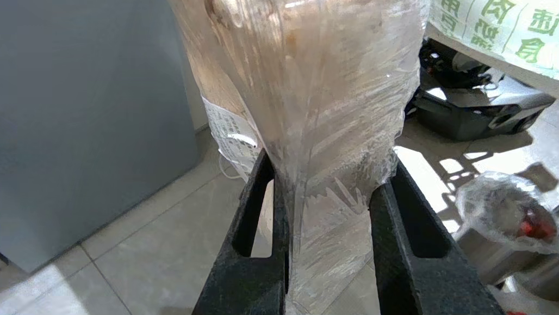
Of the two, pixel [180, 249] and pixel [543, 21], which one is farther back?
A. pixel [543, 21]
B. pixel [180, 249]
B.

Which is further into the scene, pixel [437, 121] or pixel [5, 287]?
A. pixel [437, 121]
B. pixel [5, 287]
A.

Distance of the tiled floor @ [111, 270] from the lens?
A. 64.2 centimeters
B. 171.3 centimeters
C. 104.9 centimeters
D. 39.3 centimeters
C.

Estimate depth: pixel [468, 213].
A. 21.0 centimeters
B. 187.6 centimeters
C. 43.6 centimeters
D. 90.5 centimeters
D.

